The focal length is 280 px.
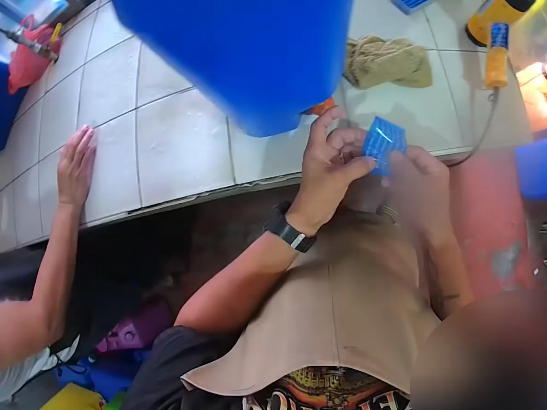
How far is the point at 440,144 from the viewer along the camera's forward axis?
42.1cm

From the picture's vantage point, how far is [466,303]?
11.98 inches

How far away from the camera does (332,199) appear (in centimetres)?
32.2

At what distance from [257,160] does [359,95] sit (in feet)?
0.673

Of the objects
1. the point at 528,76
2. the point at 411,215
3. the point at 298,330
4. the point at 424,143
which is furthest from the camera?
the point at 528,76

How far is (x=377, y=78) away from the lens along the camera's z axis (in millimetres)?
416

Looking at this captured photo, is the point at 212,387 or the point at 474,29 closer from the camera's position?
the point at 212,387

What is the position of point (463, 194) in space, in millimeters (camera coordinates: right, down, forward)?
(857, -55, 1084)

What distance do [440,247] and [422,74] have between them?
0.294m

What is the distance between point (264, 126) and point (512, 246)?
1608 millimetres

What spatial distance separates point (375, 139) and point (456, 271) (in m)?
0.208

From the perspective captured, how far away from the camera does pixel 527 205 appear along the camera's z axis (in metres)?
1.143

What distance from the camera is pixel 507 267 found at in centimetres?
120.0

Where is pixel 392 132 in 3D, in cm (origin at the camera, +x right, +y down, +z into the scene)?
(14.7, -9.5, 32.8)

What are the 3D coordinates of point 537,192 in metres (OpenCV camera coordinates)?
(1.328, -0.083, 0.981)

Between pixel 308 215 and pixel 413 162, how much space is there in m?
0.151

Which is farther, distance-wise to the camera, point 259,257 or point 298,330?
point 259,257

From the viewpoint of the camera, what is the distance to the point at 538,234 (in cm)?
113.3

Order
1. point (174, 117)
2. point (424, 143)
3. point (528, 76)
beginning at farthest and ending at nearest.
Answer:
point (528, 76) → point (174, 117) → point (424, 143)

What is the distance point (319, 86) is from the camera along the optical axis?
360 millimetres

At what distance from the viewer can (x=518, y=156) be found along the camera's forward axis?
1.053 m

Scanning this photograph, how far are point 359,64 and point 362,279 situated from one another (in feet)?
1.121

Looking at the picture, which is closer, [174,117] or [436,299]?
[436,299]
